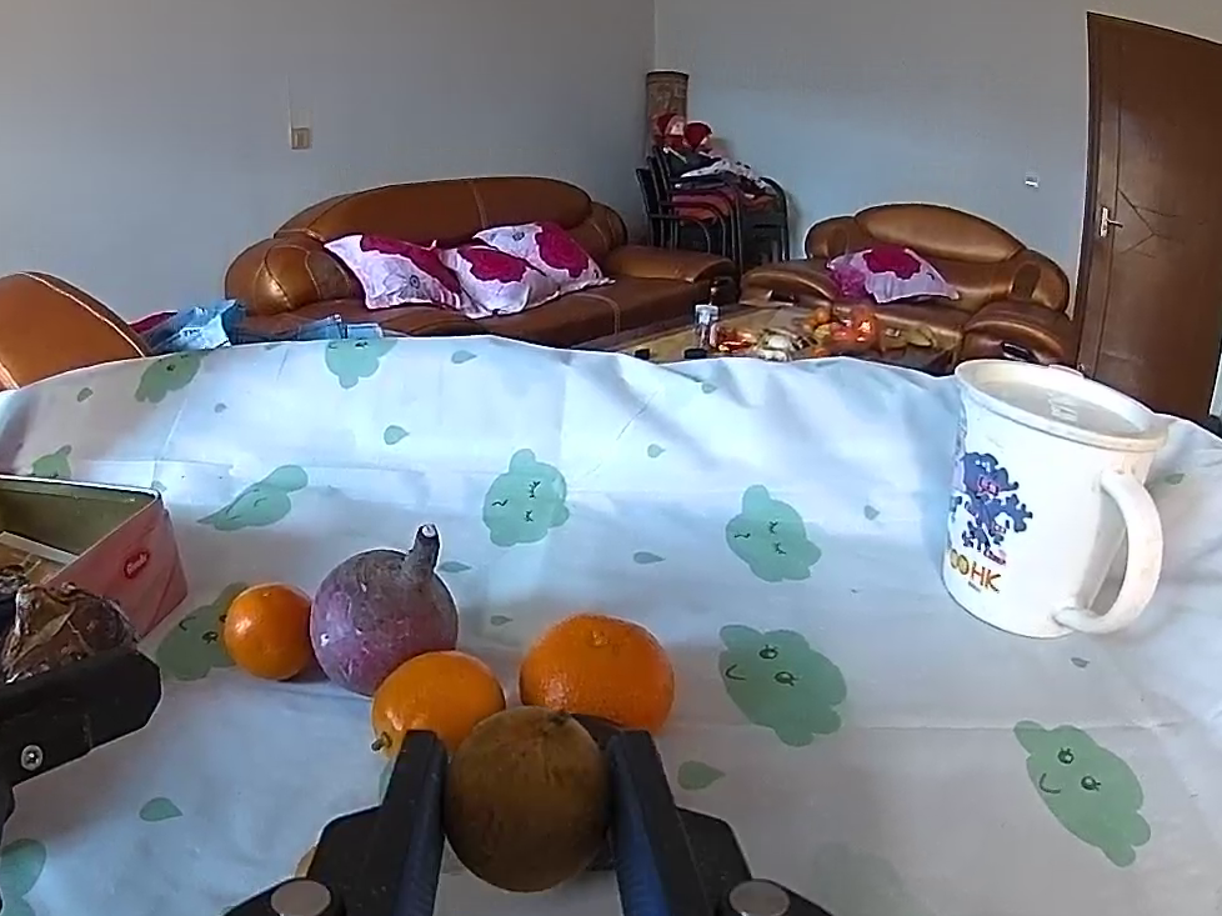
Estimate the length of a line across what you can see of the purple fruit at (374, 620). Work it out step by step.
True span ≈ 4.8 cm
Opposite edges: (312, 646), (447, 590)
Span in the image = sqrt((447 - 312)^2 + (646 - 590)^2) = 146 px
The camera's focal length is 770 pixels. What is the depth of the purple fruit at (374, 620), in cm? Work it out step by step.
Depth = focal length * true span / span in the image = 770 * 4.8 / 146 = 25.3 cm
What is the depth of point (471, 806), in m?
0.107
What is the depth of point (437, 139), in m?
3.051
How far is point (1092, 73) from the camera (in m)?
2.440
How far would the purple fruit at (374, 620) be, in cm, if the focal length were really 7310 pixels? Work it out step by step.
Depth = focal length * true span / span in the image = 7310 * 4.8 / 146 = 240.3 cm
